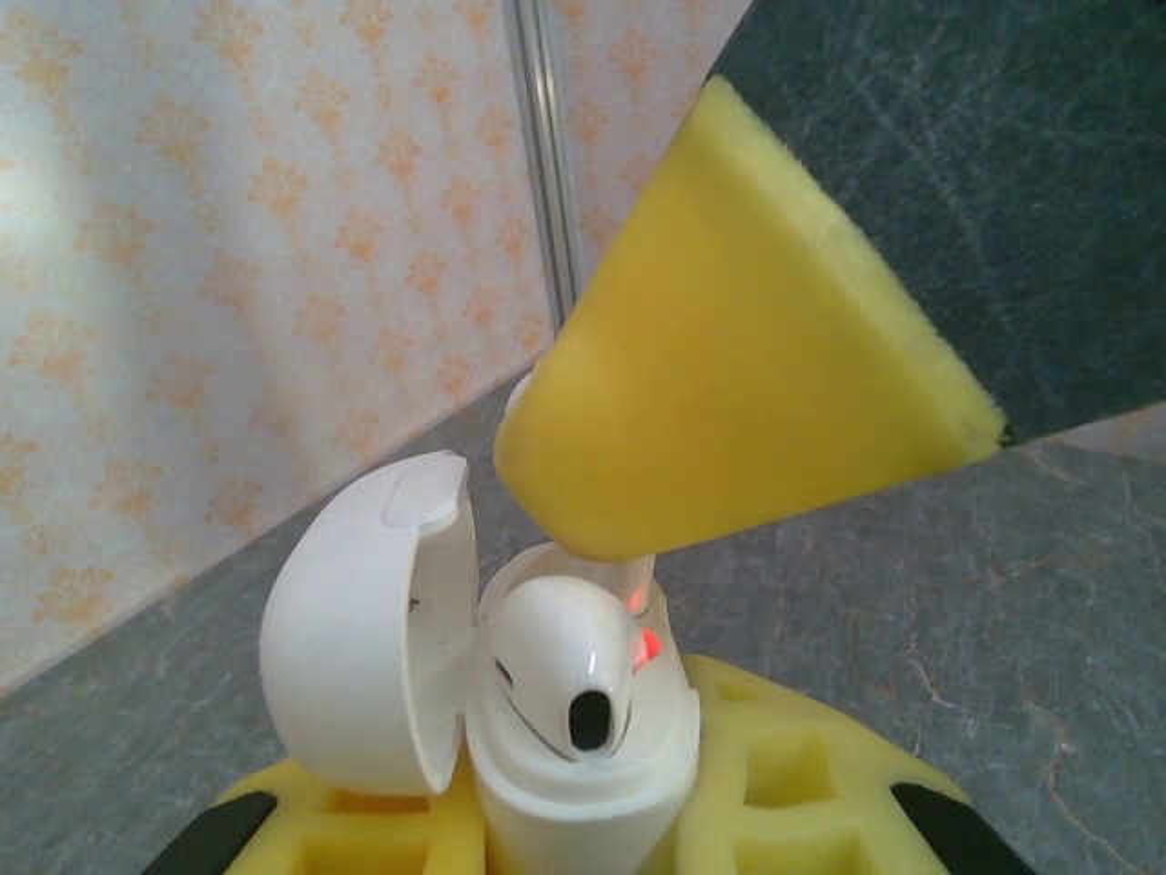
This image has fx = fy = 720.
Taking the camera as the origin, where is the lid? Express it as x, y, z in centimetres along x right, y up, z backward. (-1.5, -1.5, -5.3)
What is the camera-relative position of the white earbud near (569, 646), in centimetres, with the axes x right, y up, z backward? (0.0, -1.6, -5.7)
